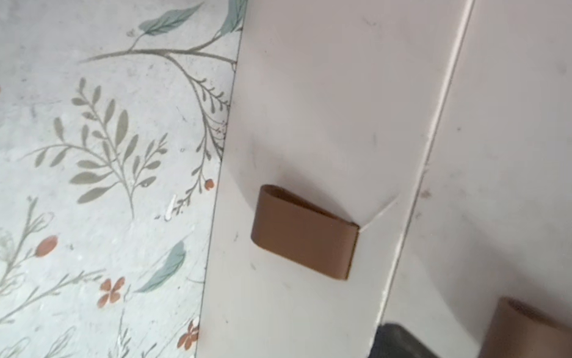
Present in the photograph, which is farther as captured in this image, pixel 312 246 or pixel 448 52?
pixel 312 246

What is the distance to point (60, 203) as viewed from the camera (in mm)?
120

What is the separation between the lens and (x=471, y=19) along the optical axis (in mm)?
114

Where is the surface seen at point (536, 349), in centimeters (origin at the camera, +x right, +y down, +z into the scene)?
(5.5, 3.5, 11.9)

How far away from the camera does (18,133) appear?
10.1 centimetres

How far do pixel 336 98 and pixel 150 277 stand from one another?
0.323 ft

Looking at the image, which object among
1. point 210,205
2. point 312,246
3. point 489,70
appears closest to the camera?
point 489,70

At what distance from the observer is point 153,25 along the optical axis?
12.3 centimetres

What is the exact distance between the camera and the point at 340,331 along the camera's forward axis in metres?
0.154

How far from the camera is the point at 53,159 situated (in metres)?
0.113

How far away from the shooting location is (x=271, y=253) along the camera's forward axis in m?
0.167

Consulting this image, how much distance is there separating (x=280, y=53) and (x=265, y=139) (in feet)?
0.102

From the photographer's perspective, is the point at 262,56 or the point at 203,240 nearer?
the point at 262,56

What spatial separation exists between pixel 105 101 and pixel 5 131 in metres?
0.031

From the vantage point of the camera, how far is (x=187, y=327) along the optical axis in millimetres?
196

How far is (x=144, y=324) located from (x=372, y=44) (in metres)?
0.135

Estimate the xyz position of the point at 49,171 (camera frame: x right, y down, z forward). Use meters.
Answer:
(-0.072, -0.001, 0.113)

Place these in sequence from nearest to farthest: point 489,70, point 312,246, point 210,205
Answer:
point 489,70
point 312,246
point 210,205

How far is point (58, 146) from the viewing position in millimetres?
113

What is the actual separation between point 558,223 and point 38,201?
0.136 m

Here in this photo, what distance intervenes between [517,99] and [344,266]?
0.218 feet

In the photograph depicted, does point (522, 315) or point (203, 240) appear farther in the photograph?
point (203, 240)

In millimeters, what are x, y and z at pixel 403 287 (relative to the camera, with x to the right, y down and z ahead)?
(32, 29, 139)
